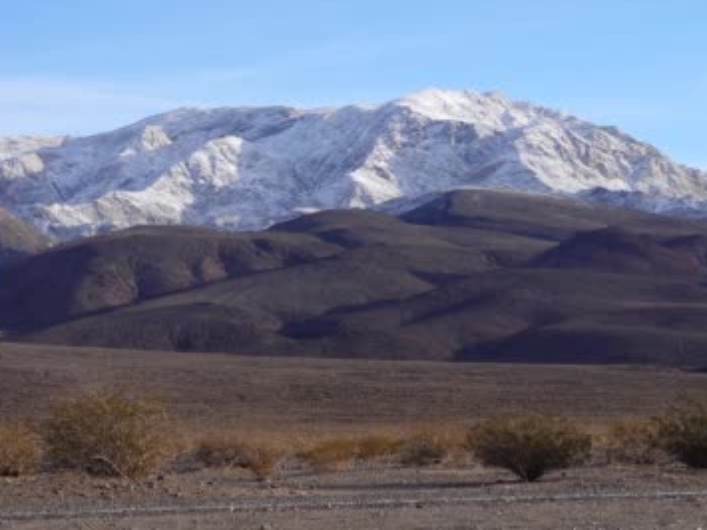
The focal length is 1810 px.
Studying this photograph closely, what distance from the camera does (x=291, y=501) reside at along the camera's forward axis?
29956 mm

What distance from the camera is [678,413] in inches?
1437

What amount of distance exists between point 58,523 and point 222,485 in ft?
26.2

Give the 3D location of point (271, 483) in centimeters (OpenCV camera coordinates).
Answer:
(-157, 419, 3499)

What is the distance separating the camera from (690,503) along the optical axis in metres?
27.3

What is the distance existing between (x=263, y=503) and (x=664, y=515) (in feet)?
23.8

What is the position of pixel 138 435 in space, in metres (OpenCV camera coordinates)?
(-4.14, 3.28, 35.25)

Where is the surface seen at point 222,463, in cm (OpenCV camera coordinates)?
(-297, 449, 4131)

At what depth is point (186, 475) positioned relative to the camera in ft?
125

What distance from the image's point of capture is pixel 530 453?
34.4 metres

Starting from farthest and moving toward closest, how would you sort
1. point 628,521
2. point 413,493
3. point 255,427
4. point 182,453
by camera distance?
point 255,427, point 182,453, point 413,493, point 628,521

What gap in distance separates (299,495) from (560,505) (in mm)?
5749

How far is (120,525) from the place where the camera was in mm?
25672

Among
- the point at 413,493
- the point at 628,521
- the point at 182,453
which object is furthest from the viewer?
the point at 182,453

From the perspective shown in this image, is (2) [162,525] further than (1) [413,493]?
No

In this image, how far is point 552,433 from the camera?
1372 inches

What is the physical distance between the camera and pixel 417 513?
26.8 meters

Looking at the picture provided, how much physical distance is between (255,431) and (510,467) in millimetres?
28562

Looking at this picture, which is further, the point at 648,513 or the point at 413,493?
the point at 413,493

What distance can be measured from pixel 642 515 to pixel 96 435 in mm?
13356

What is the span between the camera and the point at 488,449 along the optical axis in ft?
114

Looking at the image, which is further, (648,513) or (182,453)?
(182,453)

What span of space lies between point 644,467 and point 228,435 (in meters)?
12.5
